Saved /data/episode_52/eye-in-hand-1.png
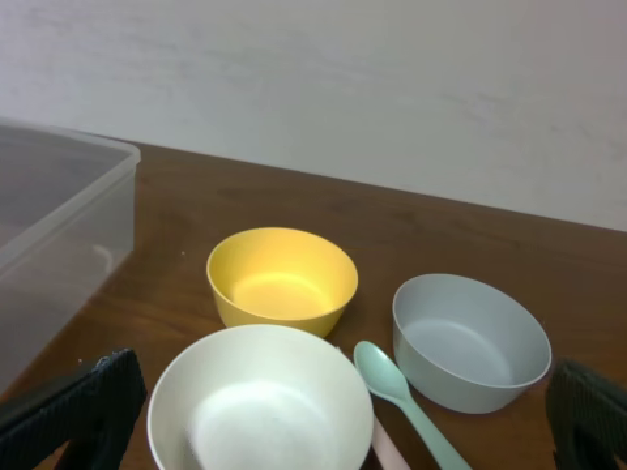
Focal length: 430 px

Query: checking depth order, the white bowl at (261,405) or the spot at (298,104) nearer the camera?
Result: the white bowl at (261,405)
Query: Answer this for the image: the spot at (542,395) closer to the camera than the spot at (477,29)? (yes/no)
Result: yes
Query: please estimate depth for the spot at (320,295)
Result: 15.1 in
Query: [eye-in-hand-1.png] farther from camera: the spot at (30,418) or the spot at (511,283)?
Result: the spot at (511,283)
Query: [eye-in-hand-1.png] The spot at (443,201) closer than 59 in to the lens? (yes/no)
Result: yes
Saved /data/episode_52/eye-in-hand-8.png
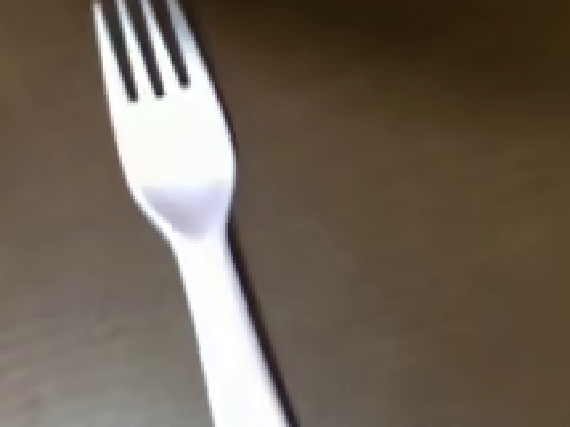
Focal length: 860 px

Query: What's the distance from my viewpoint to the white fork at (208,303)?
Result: 8.1 in
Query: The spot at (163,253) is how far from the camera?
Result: 8.1 in
